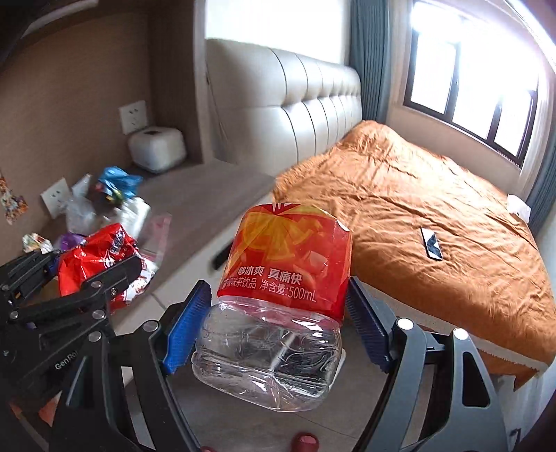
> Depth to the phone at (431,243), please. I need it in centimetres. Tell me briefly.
68.8cm or so.
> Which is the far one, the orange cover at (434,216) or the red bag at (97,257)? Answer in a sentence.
The orange cover lies farther out.
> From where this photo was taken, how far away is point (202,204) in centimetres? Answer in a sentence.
The depth is 36.8cm.
